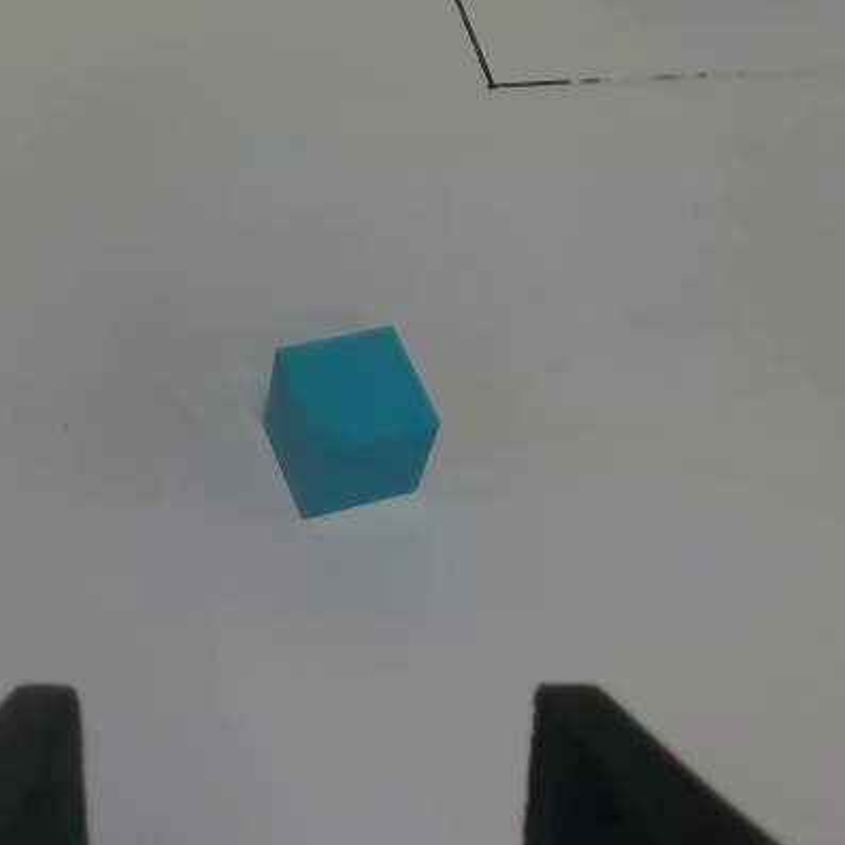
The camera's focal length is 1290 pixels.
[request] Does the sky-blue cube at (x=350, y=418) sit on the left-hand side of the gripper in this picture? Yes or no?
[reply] No.
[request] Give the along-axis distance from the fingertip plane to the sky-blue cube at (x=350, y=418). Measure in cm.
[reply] 24.6
